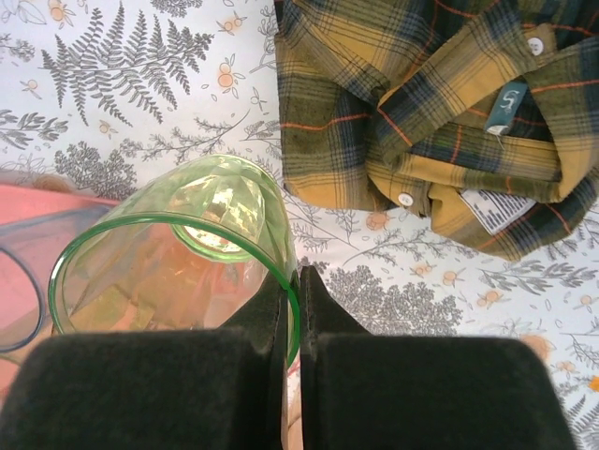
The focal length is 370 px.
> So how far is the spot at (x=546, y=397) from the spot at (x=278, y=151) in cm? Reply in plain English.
~31.8 cm
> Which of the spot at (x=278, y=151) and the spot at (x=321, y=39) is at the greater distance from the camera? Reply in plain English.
Looks like the spot at (x=278, y=151).
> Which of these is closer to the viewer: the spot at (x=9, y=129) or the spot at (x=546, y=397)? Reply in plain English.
The nearer one is the spot at (x=546, y=397).
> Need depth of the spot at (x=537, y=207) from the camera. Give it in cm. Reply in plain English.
It's roughly 27.9 cm from the lens.
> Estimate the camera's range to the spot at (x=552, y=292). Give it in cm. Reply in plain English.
Somewhere near 35.7 cm.
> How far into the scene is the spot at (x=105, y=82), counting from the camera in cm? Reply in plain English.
I'd say 33.0 cm.
